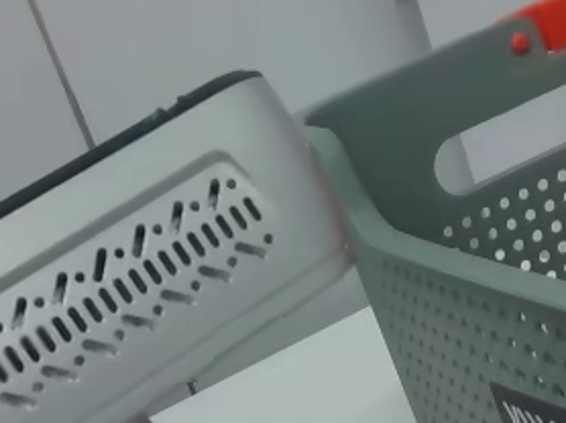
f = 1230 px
Prompt: How far is the spot at pixel (493,393) from the spot at pixel (11,407)? (in cm) Number only.
Response: 18.8

Prompt: How far is the spot at pixel (235,363) from the spot at pixel (554,243)? (in cm) Number only.
Response: 38.8

Prompt: How far is the spot at pixel (426,129) from the spot at pixel (314,367)? (in cm) Number only.
Response: 30.2

Prompt: Estimate how far from the lens the spot at pixel (554,243) is. (in cm) Number only.
Response: 57.4

